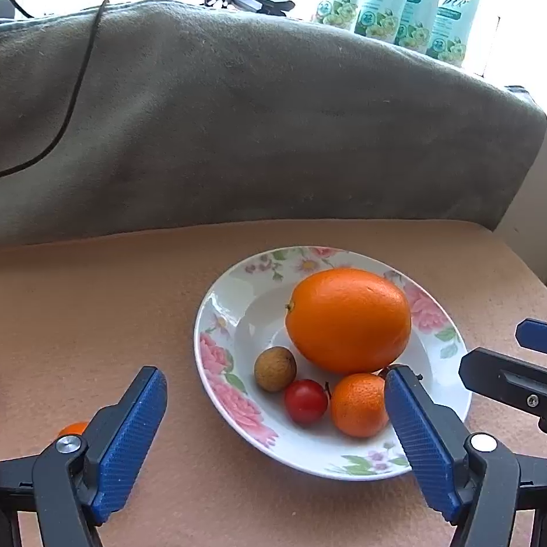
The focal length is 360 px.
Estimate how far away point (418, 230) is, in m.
0.368
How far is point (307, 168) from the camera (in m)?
0.289
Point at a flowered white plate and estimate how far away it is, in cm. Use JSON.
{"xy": [242, 313], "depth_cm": 23.1}
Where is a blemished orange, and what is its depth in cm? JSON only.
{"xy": [349, 321], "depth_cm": 18.7}
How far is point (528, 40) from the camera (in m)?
0.959
